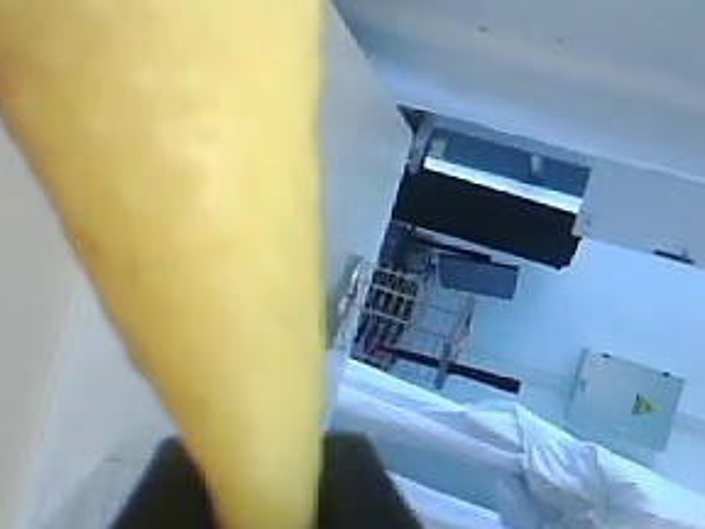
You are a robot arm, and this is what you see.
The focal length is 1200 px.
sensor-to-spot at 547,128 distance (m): 1.98
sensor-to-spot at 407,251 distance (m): 4.88
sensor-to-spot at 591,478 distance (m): 3.08
